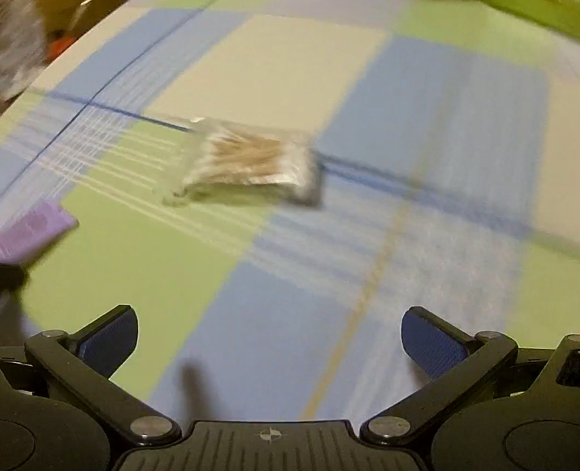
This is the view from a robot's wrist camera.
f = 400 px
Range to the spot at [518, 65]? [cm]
28.6 cm
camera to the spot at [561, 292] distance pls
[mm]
180 mm
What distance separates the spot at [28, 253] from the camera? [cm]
22.4 cm
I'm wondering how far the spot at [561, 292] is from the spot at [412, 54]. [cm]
22.3 cm
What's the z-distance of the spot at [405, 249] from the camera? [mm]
207 mm
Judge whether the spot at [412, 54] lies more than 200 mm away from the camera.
yes
